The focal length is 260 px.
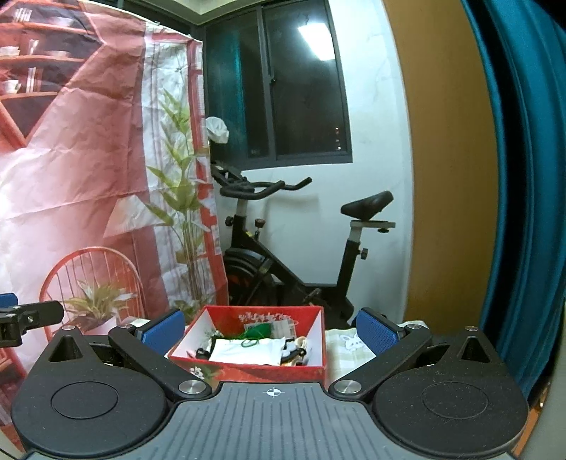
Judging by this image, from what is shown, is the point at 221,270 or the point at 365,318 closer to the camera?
the point at 365,318

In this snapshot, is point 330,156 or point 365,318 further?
point 330,156

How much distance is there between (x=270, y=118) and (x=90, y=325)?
1501 mm

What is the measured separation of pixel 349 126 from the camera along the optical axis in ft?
4.215

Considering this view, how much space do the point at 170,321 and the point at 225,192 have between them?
1046 millimetres

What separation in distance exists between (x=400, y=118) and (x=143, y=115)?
1204mm

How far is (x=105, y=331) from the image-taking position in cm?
72.9

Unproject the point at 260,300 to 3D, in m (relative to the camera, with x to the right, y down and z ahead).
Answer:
(-0.053, 0.289, 1.424)

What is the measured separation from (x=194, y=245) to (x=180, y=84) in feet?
2.444

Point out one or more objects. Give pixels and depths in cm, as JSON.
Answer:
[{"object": "white cloth", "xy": [243, 350], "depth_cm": 52.2}]

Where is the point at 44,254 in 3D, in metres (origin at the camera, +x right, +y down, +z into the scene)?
(-0.630, 0.019, 0.535)

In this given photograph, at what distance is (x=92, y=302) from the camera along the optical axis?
2.260 ft

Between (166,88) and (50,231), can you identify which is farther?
(166,88)

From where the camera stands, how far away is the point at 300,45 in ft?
4.391

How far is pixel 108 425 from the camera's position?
37mm

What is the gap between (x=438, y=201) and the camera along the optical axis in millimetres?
675

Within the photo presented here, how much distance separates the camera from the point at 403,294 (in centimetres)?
135.8

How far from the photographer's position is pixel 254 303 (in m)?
1.443
